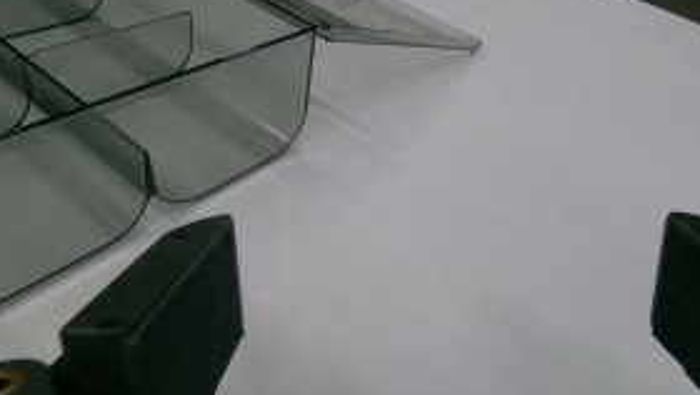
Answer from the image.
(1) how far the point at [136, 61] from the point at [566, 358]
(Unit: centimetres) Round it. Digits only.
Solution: 17
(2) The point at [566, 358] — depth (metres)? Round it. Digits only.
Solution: 0.14
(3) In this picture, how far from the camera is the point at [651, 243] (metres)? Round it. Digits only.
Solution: 0.18
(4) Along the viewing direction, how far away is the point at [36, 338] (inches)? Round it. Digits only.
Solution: 5
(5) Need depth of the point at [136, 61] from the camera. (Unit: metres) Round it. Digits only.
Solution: 0.20
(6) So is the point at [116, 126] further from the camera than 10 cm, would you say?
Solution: yes
